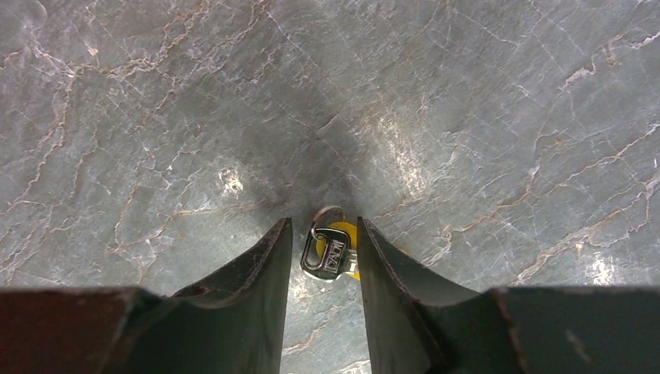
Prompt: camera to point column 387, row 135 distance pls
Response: 146 millimetres

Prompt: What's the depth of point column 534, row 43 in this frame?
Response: 138 millimetres

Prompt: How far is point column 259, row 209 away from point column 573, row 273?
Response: 155 millimetres

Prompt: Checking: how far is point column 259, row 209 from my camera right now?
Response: 154 millimetres

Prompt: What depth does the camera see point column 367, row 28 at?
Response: 136 millimetres

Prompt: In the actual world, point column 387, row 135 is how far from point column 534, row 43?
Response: 71 millimetres

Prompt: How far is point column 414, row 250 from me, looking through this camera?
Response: 159 millimetres

